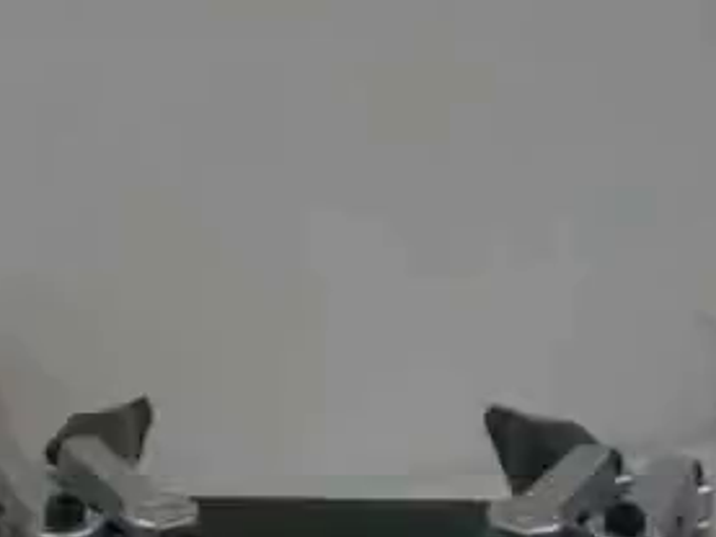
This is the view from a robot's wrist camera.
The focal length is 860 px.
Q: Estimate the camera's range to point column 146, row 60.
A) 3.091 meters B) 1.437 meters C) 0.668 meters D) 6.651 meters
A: C
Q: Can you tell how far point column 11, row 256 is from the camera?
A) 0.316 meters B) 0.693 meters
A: B
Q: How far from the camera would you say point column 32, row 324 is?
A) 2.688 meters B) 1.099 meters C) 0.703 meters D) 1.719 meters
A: C
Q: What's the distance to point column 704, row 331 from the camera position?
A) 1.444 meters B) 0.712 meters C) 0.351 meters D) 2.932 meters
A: B
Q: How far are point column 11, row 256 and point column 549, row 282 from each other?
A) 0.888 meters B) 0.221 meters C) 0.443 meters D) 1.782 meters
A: C
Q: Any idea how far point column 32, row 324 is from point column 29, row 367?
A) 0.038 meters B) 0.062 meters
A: A
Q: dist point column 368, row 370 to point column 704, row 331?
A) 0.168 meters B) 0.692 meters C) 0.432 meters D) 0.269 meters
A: D
